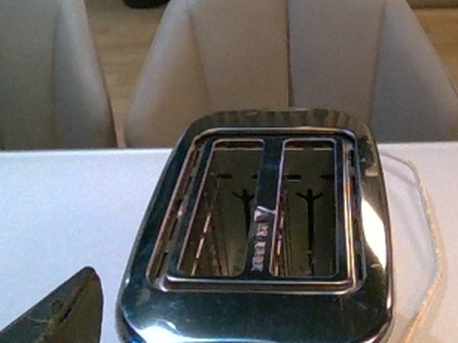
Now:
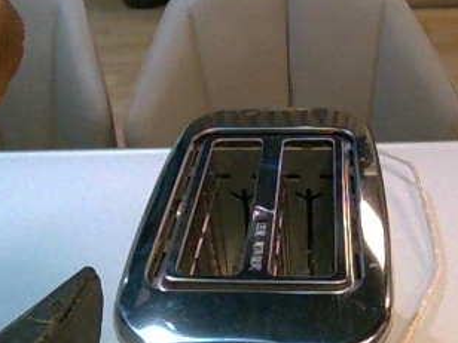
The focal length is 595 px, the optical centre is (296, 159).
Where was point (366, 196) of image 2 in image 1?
[367, 197]
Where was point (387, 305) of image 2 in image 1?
[388, 305]
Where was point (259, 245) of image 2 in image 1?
[260, 246]
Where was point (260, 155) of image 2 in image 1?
[262, 155]
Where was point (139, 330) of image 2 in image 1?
[140, 330]
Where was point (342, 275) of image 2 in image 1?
[343, 275]
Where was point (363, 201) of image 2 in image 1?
[364, 201]
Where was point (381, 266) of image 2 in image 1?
[382, 267]
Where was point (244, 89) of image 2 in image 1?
[244, 89]
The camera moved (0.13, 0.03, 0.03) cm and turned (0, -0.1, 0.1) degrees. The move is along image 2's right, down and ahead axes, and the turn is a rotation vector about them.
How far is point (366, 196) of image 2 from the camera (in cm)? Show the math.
Match in image 1: (367, 197)
Lens distortion: small
Without the rotation = (367, 197) rotated by (0, 0.1, -0.1) degrees = (368, 197)
Parallax in x = 368 − 366 = 2 px, too small to triangulate
Depth ≈ 38.0 cm
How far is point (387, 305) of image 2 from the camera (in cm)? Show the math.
Match in image 1: (388, 305)
Lens distortion: small
Without the rotation = (388, 305) rotated by (0, 0.1, -0.1) degrees = (389, 305)
Parallax in x = 389 − 387 = 2 px, too small to triangulate
Depth ≈ 30.7 cm
